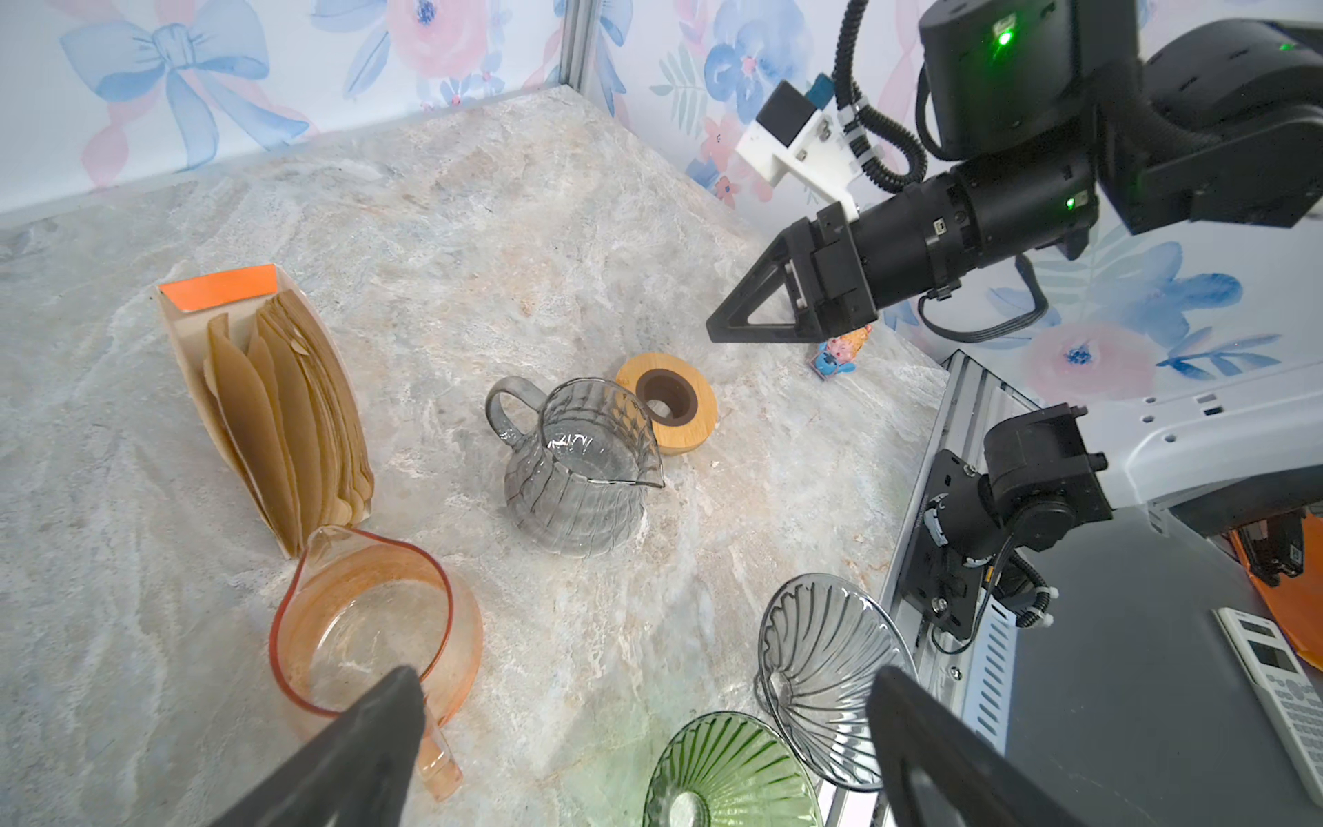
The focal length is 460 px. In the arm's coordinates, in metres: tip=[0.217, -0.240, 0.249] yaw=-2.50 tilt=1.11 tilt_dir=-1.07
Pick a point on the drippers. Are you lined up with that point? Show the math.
Drippers: pixel (824, 659)
Spot straight below the gripper: (539, 752)
Gap right in the image ≈ 0.195 m
Gap up in the image ≈ 0.053 m
Image right, in the arm's axes = (cos(yaw), sin(yaw)) = (cos(-2.50), sin(-2.50)) = (-0.801, -0.598)
Image up, in the arm's axes = (-sin(yaw), cos(yaw)) = (0.598, -0.801)
Move = gap right * image right + gap up * image up = 0.195 * (-0.801, -0.598) + 0.053 * (0.598, -0.801) = (-0.125, -0.159) m
Goal = tip + move = (0.217, -0.240) + (-0.125, -0.159) = (0.092, -0.399) m
Length of the move = sqrt((-0.125)^2 + (-0.159)^2) = 0.202 m
Lined up (within 0.02 m)? 0.202 >= 0.02, so no
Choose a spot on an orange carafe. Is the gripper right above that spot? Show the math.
Orange carafe: pixel (366, 629)
Spot straight below the gripper: (539, 752)
Gap right in the image ≈ -0.116 m
Gap up in the image ≈ 0.059 m
Image right, in the arm's axes = (cos(yaw), sin(yaw)) = (cos(-2.50), sin(-2.50)) = (-0.801, -0.598)
Image up, in the arm's axes = (-sin(yaw), cos(yaw)) = (0.598, -0.801)
Move = gap right * image right + gap up * image up = -0.116 * (-0.801, -0.598) + 0.059 * (0.598, -0.801) = (0.128, 0.022) m
Goal = tip + move = (0.217, -0.240) + (0.128, 0.022) = (0.345, -0.218) m
Length of the move = sqrt(0.128^2 + 0.022^2) = 0.130 m
Lined up (within 0.02 m)? 0.130 >= 0.02, so no
